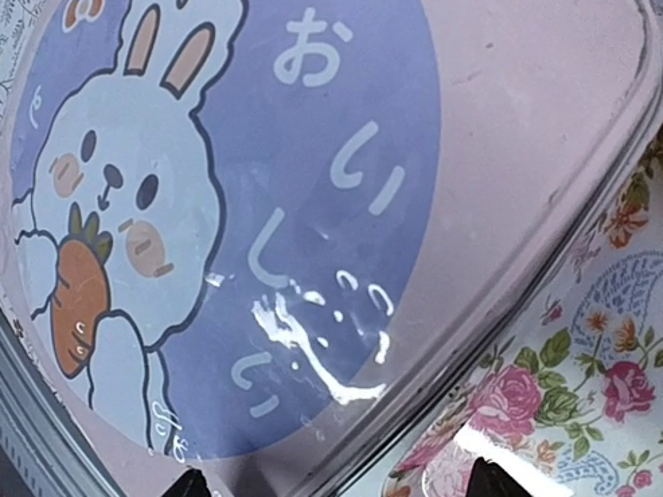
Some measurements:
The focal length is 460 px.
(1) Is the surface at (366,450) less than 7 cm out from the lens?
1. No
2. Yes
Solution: 1.
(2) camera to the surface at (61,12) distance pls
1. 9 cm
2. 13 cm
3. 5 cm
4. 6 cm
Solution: 2.
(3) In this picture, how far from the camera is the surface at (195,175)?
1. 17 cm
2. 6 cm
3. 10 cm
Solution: 3.
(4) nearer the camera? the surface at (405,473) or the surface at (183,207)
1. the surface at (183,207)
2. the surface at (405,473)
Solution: 1.
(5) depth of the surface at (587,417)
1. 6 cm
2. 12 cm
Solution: 2.
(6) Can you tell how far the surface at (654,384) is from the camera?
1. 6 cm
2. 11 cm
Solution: 2.
